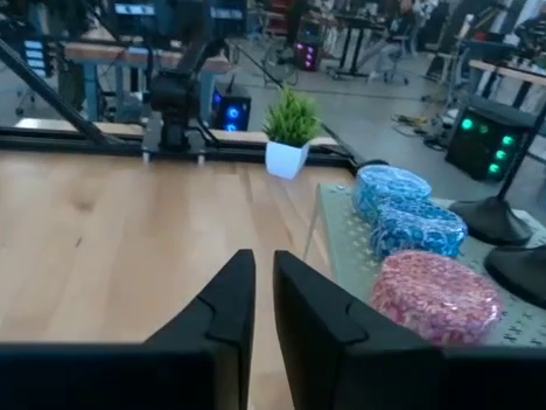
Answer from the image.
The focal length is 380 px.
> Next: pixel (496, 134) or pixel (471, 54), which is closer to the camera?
pixel (496, 134)
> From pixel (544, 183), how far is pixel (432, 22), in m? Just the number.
2.94
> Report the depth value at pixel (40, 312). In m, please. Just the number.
0.36
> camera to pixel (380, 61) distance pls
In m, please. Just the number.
5.46
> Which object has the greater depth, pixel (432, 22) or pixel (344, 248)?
pixel (432, 22)
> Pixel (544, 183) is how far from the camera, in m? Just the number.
3.28
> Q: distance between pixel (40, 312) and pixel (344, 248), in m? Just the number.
0.30
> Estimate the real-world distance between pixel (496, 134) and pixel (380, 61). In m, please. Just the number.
2.75
